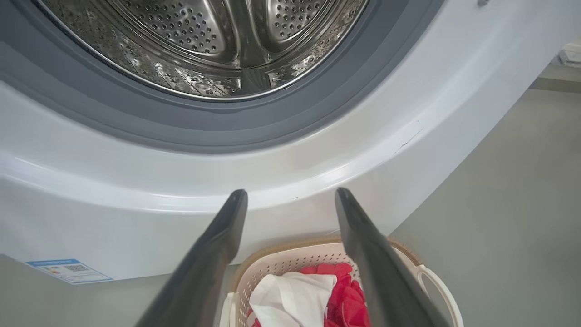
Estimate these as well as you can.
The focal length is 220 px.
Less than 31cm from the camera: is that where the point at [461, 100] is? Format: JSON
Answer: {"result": true}
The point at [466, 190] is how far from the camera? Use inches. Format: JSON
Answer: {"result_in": 25}
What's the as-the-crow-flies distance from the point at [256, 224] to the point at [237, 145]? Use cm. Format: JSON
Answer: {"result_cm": 14}
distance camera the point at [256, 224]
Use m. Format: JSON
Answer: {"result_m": 0.32}
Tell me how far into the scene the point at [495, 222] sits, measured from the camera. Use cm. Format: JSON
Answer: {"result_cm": 57}
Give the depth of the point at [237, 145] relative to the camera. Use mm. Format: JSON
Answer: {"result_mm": 229}
